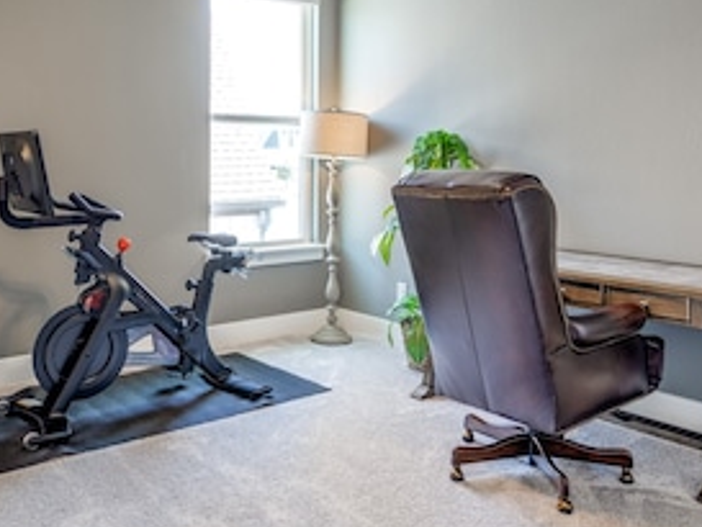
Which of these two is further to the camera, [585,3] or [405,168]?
[405,168]

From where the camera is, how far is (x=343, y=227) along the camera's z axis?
511 cm

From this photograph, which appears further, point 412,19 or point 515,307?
point 412,19

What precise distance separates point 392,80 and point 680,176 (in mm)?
1890

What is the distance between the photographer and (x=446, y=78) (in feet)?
14.2

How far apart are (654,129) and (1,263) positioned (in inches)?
127

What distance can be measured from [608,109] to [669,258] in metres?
0.75

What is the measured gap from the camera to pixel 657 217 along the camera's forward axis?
3518 mm

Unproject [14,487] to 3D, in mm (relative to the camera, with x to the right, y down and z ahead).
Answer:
(-1195, 774, 2746)

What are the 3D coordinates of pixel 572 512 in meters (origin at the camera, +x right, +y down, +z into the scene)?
(0.72, 0.80, 2.68)

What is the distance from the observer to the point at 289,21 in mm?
4861

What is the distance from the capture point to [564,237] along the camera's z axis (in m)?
3.88

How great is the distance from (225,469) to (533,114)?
2.32m

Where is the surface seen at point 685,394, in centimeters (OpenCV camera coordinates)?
(145, 55, 350)

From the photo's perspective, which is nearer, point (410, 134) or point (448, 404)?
point (448, 404)

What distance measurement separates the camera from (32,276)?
3880 millimetres

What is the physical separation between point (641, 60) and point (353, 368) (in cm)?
216

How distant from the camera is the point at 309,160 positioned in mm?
5075

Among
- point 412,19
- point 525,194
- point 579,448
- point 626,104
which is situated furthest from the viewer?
point 412,19

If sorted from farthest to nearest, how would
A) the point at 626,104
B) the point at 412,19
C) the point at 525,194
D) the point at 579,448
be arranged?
the point at 412,19
the point at 626,104
the point at 579,448
the point at 525,194

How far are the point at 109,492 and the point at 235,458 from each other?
0.51 m

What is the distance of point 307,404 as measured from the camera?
3.69m

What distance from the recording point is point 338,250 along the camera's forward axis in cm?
511
